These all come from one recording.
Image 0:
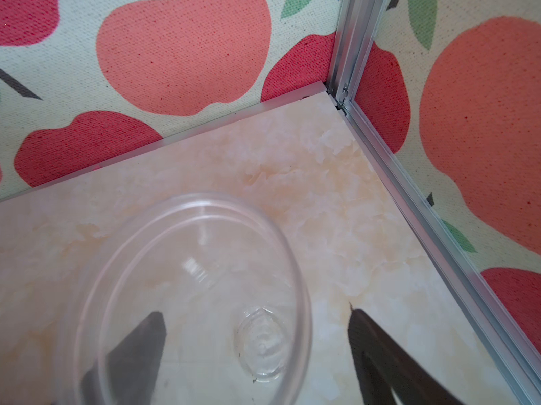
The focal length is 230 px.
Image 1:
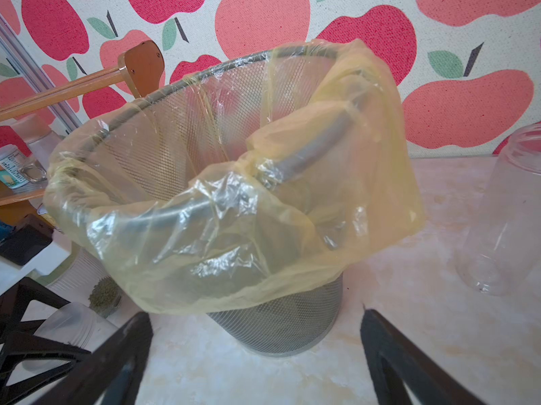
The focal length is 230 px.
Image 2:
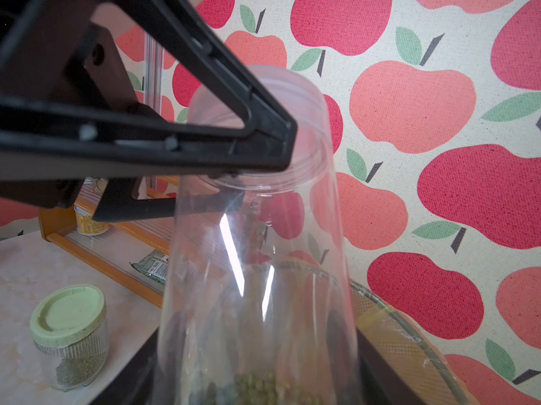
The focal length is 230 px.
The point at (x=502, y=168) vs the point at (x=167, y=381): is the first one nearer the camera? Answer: No.
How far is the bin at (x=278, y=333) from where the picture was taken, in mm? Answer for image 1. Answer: The depth is 241 millimetres.
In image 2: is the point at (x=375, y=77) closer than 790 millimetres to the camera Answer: Yes.
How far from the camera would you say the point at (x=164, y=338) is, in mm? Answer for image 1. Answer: It's 332 millimetres away.
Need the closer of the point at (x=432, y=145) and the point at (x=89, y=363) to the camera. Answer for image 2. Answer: Pretty sure it's the point at (x=89, y=363).
